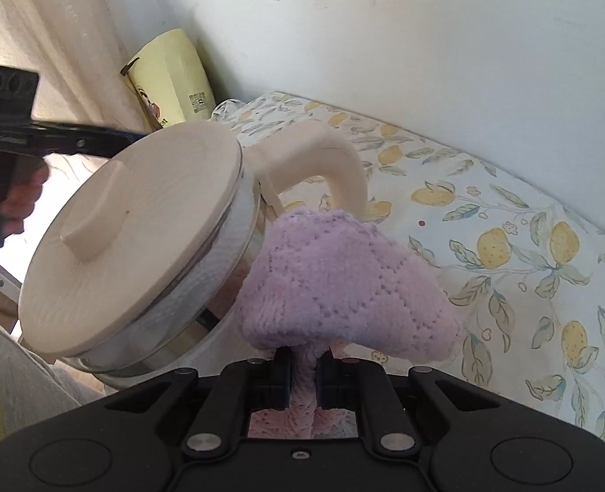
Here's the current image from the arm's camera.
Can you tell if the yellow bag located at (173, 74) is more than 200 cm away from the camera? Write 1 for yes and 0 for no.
0
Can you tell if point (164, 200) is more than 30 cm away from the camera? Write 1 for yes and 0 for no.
0
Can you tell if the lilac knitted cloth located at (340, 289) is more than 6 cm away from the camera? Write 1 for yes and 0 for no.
1
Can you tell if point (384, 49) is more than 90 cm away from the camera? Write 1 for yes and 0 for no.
0
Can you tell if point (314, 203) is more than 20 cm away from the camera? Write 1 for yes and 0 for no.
1
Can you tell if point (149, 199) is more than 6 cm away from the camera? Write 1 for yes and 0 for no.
1
